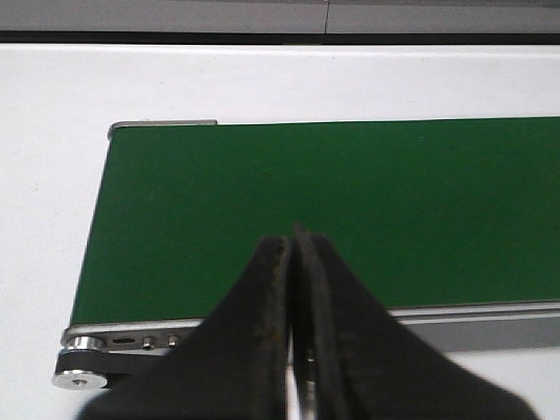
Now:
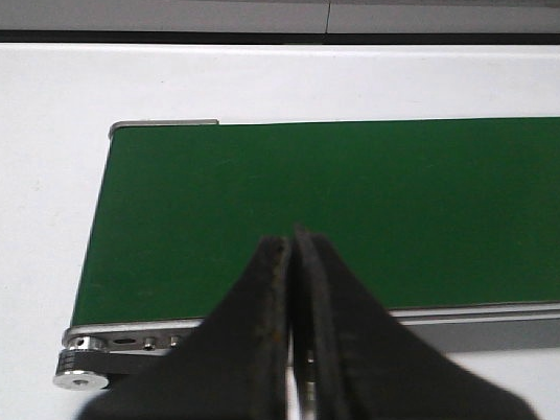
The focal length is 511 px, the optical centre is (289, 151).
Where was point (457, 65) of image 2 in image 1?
[455, 65]
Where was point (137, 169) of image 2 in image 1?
[136, 169]
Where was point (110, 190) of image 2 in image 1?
[109, 190]
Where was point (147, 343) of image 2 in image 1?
[146, 342]
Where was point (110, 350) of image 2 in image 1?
[109, 350]
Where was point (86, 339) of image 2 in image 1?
[84, 338]
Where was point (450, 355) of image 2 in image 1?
[449, 355]
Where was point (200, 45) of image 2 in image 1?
[199, 46]
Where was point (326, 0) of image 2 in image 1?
[325, 1]
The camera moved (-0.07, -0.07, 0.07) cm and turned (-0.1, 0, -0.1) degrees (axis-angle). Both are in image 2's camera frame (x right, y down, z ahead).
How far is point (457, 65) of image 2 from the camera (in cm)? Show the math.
Same point in image 1: (455, 65)
Lens distortion: small
Without the rotation = (455, 65) rotated by (0.1, 0, 0.1) degrees = (455, 64)
Parallax in x = 455 - 457 = -2 px, too small to triangulate
Estimated depth ≈ 55.1 cm
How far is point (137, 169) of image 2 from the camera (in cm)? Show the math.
Same point in image 1: (136, 169)
Lens distortion: small
Without the rotation = (136, 169) rotated by (0.1, 0, 0.1) degrees = (136, 168)
Parallax in x = 136 - 137 = -1 px, too small to triangulate
Estimated depth ≈ 35.4 cm
